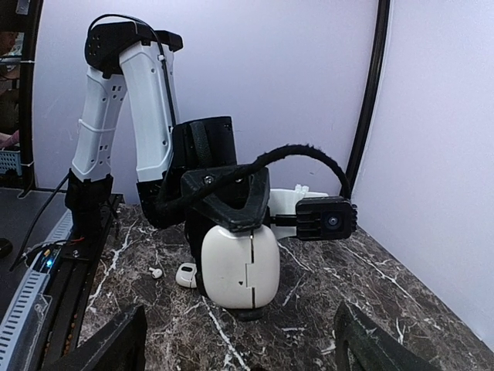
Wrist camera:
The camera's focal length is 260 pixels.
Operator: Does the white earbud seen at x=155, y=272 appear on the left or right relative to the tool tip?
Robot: Left
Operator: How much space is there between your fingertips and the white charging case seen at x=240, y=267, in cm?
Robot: 4.6 cm
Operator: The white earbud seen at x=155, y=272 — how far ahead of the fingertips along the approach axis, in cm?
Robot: 25.9 cm
